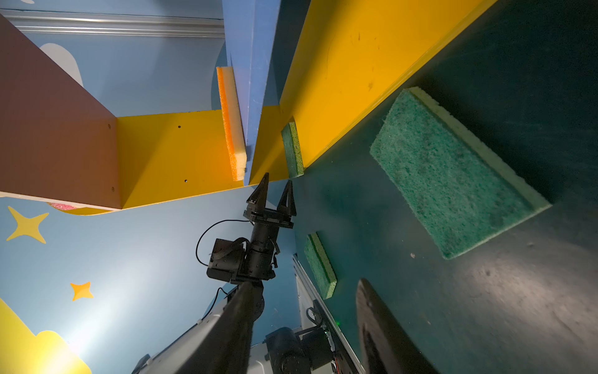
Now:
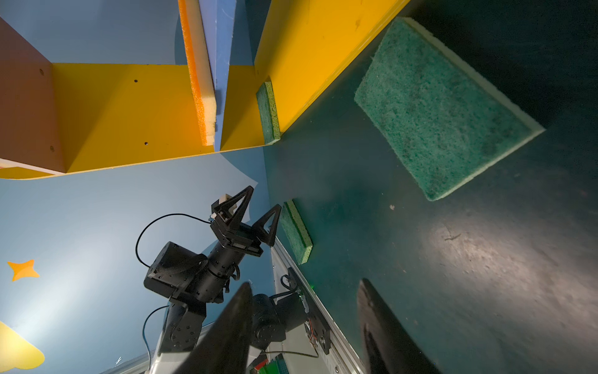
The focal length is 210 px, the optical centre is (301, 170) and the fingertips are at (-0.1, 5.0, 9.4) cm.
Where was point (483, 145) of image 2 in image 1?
[491, 216]
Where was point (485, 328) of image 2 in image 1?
out of view
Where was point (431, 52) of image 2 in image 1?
[436, 125]
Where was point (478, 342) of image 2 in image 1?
out of view
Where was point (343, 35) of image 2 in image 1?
[358, 94]
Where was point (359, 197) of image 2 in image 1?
[379, 241]
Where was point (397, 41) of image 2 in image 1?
[405, 110]
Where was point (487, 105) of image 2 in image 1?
[490, 180]
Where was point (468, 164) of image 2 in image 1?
[479, 231]
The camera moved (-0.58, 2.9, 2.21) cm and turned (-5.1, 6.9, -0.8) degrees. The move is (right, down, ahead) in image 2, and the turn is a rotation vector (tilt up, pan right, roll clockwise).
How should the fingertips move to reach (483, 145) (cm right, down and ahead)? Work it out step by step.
Same point in image 1: (491, 216)
Lens distortion: small, but non-square pixels can throw off triangulation
Estimated depth ≈ 12.1 cm
Right of the camera = (x - centre x) × depth / focal length = (483 - 301) × 12.1 / 210 = 10.5 cm
Down from the camera = (y - centre y) × depth / focal length = (145 - 170) × 12.1 / 210 = -1.4 cm
Offset = (right, down, depth) - fingertips = (10.5, -1.4, 12.1) - (-0.1, 5.0, 9.4) = (10.6, -6.4, 2.7) cm
Between the fingers? no
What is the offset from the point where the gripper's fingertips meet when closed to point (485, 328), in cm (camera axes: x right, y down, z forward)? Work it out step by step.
Same point in image 1: out of view, so can't triangulate
Estimated depth ≈ 15.5 cm
Right of the camera ≈ 13.6 cm
Down from the camera ≈ 10.9 cm
Offset = (right, down, depth) - fingertips = (13.6, 10.9, 15.5) - (-0.1, 5.0, 9.4) = (13.7, 5.9, 6.1) cm
Between the fingers? no
